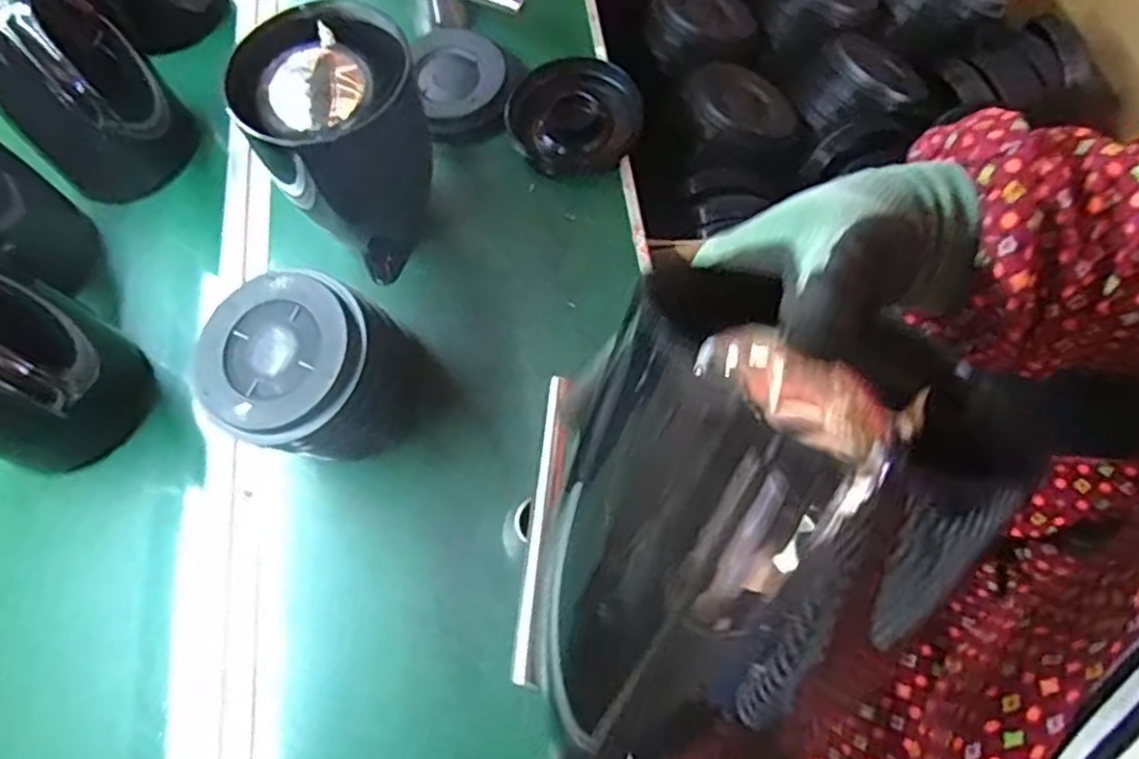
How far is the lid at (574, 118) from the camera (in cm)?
69.0
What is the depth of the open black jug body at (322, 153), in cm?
59.3
